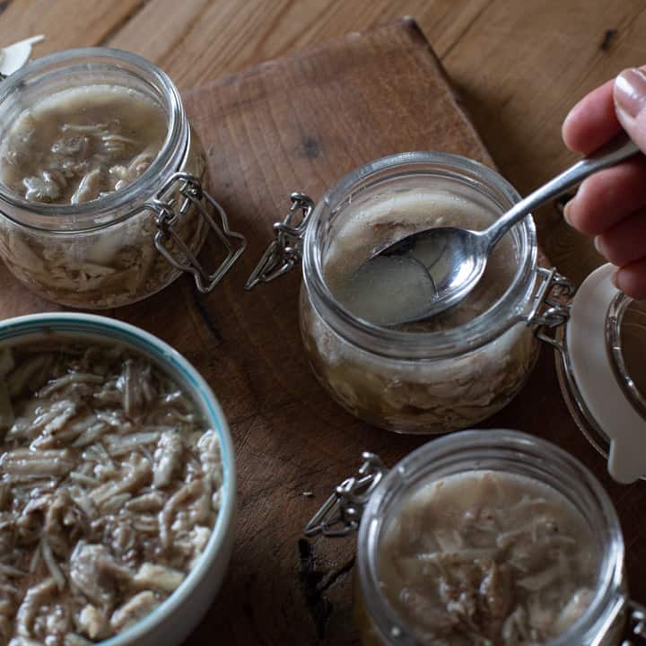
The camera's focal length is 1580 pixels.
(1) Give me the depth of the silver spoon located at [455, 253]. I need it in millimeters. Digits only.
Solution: 573
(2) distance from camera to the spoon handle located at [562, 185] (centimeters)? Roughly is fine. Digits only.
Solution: 55
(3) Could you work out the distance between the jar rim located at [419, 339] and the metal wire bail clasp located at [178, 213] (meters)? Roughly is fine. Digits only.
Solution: 0.12
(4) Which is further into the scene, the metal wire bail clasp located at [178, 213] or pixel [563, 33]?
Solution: pixel [563, 33]
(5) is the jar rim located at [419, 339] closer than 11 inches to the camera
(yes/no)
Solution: no
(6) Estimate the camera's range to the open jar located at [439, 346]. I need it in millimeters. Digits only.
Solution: 539
